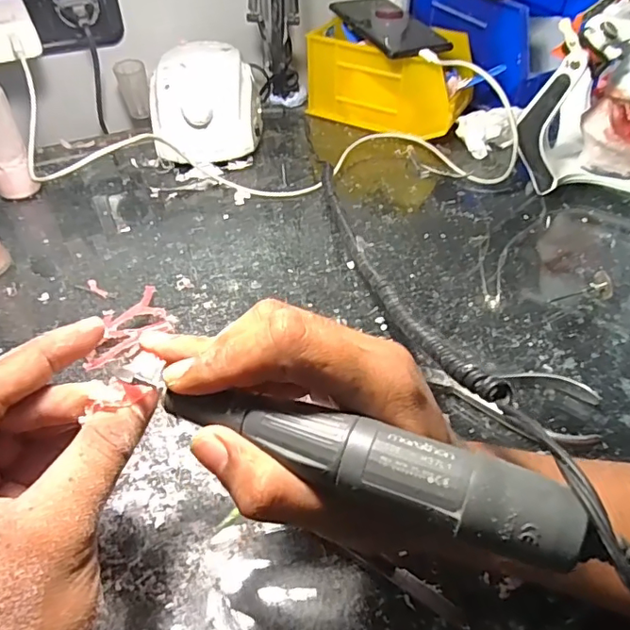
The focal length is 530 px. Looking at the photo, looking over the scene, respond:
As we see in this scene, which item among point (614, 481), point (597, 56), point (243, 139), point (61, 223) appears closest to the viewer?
point (614, 481)

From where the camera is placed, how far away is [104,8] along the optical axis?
0.545 meters

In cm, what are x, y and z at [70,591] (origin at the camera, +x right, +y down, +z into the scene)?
(-7.8, 8.9, 17.0)

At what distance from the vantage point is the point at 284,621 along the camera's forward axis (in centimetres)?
25.0

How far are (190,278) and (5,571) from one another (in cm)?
28.0

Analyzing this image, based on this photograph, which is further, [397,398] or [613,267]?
[613,267]

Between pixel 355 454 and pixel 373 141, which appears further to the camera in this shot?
pixel 373 141

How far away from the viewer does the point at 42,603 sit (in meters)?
0.164

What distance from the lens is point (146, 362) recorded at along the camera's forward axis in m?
0.218

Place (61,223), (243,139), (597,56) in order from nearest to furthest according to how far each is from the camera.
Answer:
1. (597,56)
2. (61,223)
3. (243,139)

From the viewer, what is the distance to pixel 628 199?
0.514m

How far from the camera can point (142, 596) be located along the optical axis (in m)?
0.256

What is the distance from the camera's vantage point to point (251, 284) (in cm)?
41.9

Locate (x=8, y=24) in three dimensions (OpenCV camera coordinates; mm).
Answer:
(-260, -247, 462)

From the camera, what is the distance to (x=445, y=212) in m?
0.496

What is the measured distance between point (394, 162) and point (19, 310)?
378 mm

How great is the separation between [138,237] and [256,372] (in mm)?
328

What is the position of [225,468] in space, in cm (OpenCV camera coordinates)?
(-3.0, 5.1, 17.7)

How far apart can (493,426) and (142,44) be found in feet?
1.757

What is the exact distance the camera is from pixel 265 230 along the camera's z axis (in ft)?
1.543

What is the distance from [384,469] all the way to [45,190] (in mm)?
475

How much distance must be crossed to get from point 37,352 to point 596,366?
0.342m
